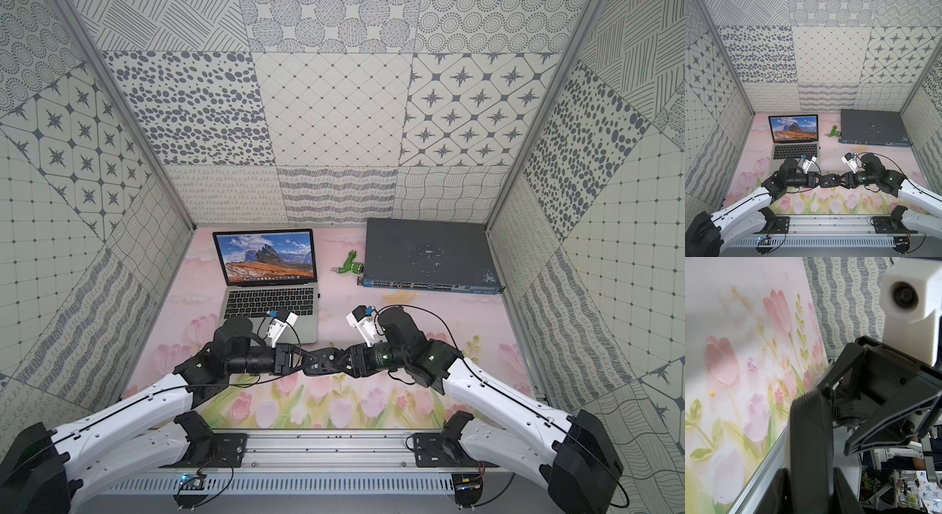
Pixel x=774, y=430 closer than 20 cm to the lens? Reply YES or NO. NO
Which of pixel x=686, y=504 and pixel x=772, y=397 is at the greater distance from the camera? It's pixel x=772, y=397.
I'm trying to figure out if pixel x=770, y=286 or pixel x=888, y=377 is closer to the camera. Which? Pixel x=888, y=377.
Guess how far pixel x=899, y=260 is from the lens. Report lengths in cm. Maybe 11.9 cm.
